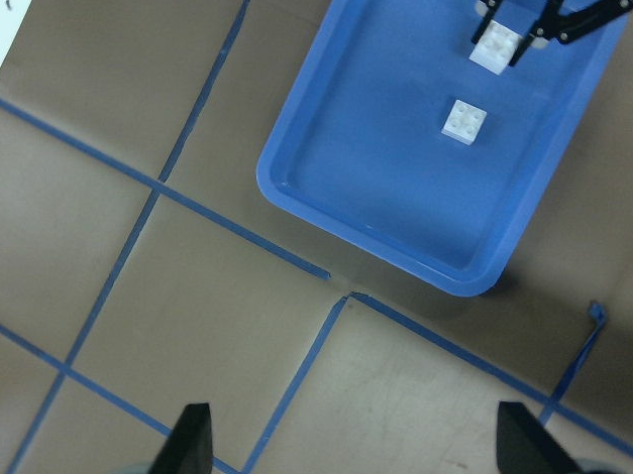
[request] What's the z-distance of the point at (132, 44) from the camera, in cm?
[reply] 53 cm
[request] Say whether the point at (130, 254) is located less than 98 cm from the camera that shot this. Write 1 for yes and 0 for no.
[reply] 1
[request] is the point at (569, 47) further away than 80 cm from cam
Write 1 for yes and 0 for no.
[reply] 0
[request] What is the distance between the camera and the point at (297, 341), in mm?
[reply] 510 mm
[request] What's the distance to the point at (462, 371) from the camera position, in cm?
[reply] 49 cm
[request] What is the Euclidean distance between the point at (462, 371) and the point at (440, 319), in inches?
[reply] 2 in
